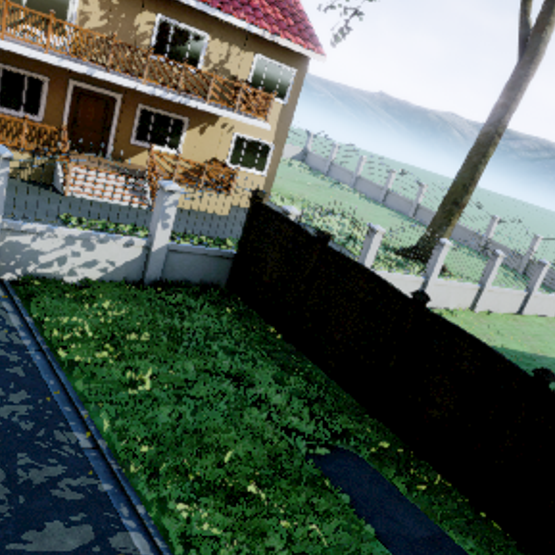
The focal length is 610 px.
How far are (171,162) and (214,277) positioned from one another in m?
10.6

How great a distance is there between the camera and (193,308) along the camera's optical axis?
553 inches

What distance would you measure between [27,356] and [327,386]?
525 centimetres

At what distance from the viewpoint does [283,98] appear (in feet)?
86.9

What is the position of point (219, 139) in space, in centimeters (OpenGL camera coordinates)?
(-213, 529, -2570)

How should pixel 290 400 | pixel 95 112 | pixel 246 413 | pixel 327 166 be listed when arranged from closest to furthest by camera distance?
pixel 246 413, pixel 290 400, pixel 95 112, pixel 327 166

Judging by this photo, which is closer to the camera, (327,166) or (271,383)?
(271,383)

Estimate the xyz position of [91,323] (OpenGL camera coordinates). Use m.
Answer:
(-3.43, -0.94, -11.96)

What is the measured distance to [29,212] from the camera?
57.8 ft

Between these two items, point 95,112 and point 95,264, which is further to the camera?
point 95,112

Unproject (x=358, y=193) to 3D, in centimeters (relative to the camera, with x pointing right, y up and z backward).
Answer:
(599, 582, -4495)

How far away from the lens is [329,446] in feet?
33.5

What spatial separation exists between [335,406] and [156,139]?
52.1ft

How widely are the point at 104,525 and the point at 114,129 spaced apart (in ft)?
60.5

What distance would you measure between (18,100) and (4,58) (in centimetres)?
125

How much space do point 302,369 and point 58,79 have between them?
1454 cm

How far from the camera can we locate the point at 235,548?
23.7 feet

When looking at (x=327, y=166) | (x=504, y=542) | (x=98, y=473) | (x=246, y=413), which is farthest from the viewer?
(x=327, y=166)

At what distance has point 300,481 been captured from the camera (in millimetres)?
8904

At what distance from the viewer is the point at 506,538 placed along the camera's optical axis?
8800mm

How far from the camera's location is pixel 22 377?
32.0ft

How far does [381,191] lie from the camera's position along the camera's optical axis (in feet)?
144

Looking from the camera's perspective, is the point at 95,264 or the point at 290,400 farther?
the point at 95,264
